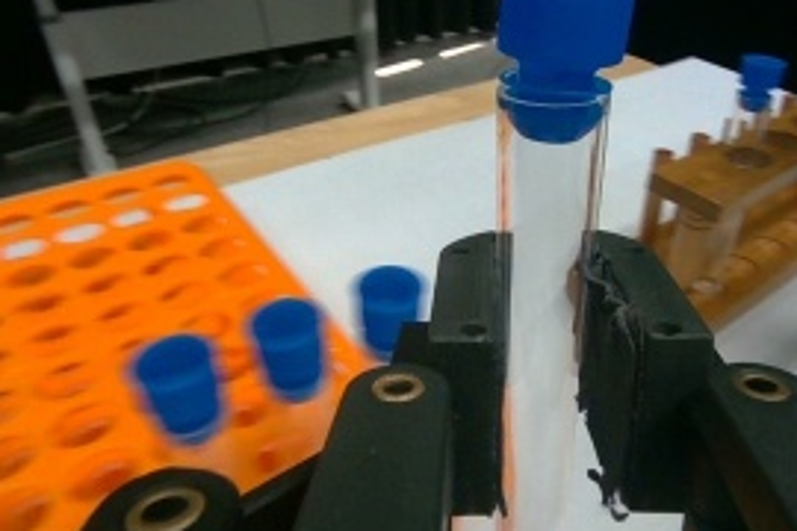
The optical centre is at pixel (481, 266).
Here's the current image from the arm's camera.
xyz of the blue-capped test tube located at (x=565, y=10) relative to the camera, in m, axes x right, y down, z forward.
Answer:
(0.008, -0.023, 0.059)
